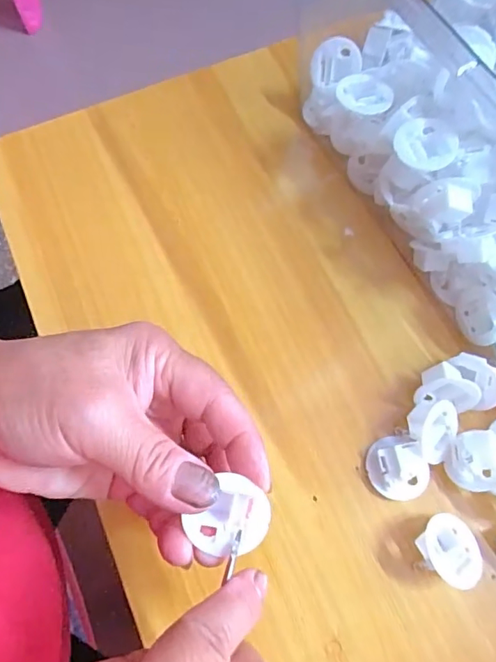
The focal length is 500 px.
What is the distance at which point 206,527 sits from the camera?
194mm

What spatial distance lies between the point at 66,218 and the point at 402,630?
1.005ft

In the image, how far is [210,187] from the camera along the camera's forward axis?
33.2 cm

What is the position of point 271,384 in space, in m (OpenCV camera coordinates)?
(0.013, 0.031, 0.285)

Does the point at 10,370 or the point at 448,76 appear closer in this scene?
the point at 10,370

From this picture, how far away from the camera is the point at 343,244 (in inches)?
12.44

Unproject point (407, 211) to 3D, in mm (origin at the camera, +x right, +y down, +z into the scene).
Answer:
(90, -67, 279)

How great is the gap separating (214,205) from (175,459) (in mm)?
196

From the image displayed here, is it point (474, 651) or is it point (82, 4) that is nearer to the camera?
point (474, 651)

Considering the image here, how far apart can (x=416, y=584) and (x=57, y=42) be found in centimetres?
131.9

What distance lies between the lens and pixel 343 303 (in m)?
0.303

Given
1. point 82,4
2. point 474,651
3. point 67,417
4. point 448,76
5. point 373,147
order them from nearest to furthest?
point 67,417 < point 474,651 < point 448,76 < point 373,147 < point 82,4

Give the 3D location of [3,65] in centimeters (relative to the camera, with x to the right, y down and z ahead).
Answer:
(-58.7, -63.9, 119.6)

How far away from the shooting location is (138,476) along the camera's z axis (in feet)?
0.580

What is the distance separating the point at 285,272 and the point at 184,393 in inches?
5.51

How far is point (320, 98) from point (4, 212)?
22.1 centimetres

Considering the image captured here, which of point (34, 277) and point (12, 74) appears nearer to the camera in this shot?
point (34, 277)

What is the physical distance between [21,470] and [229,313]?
150mm

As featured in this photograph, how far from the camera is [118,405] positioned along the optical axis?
17.8cm

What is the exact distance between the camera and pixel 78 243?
32.5cm

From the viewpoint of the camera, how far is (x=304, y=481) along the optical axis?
0.872 ft

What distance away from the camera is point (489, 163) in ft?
0.859

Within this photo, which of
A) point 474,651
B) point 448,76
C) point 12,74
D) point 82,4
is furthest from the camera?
point 12,74
